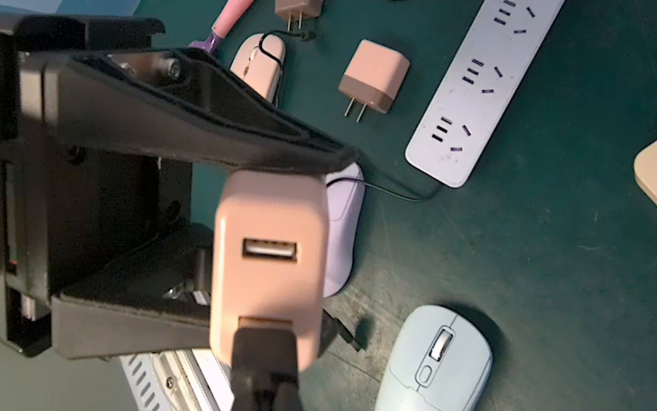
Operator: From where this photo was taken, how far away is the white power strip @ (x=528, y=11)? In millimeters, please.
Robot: 352 mm.
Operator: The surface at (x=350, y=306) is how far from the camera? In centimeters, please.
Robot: 42.5 cm.
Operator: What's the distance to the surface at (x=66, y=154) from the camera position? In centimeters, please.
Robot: 13.6 cm.
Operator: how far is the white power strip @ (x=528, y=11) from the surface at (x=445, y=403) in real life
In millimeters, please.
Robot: 243 mm.
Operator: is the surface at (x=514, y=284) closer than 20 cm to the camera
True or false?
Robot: False.
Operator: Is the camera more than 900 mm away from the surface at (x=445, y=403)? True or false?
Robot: False.
